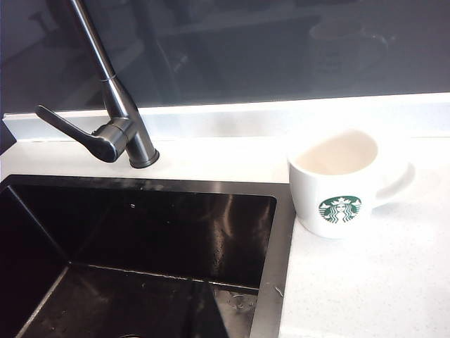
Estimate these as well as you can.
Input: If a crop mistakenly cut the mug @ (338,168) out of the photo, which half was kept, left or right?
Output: left
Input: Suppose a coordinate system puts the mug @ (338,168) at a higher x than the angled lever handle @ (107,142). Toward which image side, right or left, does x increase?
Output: right
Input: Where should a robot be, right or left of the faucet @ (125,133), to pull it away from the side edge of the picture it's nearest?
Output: right
